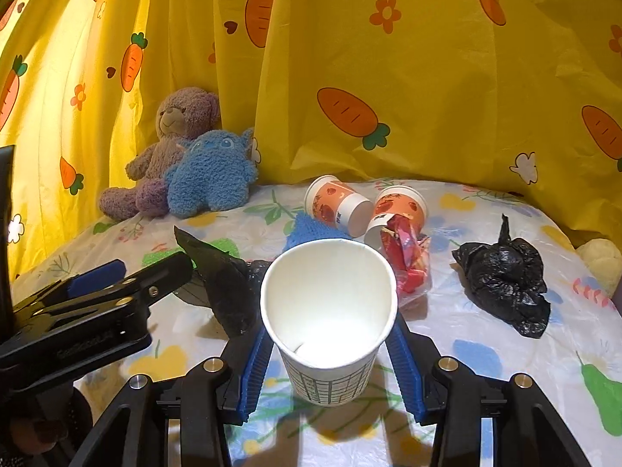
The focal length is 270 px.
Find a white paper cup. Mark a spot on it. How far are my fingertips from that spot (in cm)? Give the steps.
Where the fingertips would meet: at (331, 323), depth: about 12.9 cm
White paper cup: at (331, 201), depth: about 34.4 cm
Ahead = object depth - fingertip depth = 34.4 - 12.9 = 21.5 cm
Right of the fingertips: about 0.3 cm
Down from the fingertips: about -9.9 cm
Total distance = sqrt(ahead^2 + right^2 + down^2) = sqrt(21.5^2 + 0.3^2 + (-9.9)^2) = 23.7 cm
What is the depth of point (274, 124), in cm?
44.0
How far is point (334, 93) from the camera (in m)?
0.465
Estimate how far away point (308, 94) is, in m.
0.453
